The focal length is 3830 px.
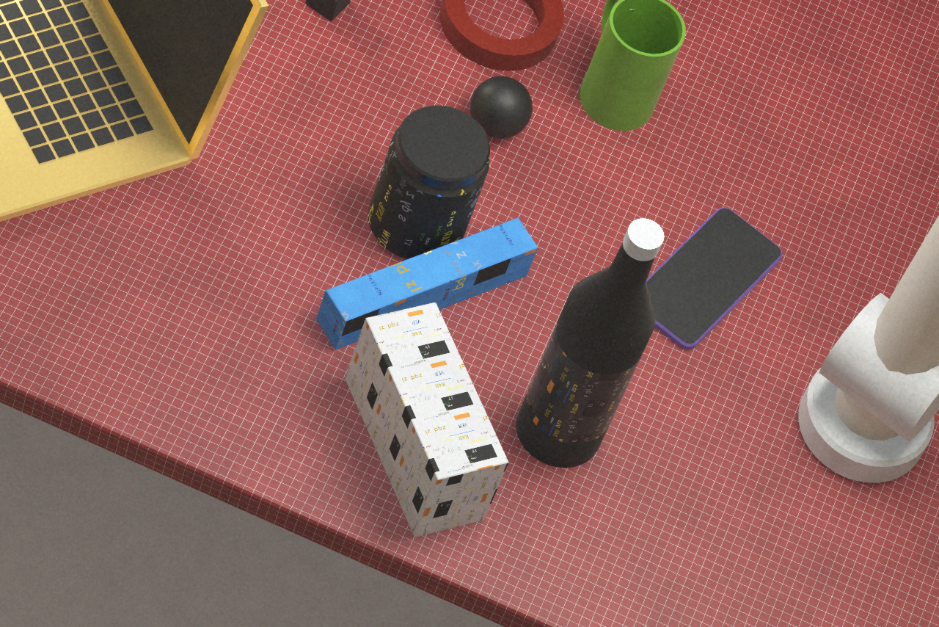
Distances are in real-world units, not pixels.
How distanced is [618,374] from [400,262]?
0.823 feet

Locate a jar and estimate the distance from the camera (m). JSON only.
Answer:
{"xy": [429, 180], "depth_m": 3.287}

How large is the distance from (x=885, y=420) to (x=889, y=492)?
0.094 meters

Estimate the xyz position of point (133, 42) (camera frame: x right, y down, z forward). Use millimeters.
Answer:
(-299, -242, 3421)

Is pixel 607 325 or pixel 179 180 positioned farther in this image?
pixel 179 180

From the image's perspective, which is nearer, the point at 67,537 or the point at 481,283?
the point at 481,283

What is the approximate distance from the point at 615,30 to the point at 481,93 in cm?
14.5

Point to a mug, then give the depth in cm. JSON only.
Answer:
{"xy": [631, 62], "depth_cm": 343.5}

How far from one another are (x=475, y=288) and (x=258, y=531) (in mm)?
795

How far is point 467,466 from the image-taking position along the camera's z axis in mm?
3162

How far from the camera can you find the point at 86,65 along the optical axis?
11.185 feet

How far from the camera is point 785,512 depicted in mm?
3322

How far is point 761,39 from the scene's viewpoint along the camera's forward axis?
11.856 ft

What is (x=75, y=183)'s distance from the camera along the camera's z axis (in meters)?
3.338

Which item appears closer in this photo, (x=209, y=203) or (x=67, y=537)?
(x=209, y=203)

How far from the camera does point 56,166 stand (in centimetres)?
334.3

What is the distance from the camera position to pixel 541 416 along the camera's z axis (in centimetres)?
325.5

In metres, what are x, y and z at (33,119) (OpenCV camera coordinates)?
(-0.383, -0.170, 3.364)

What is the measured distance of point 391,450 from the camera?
323.3cm
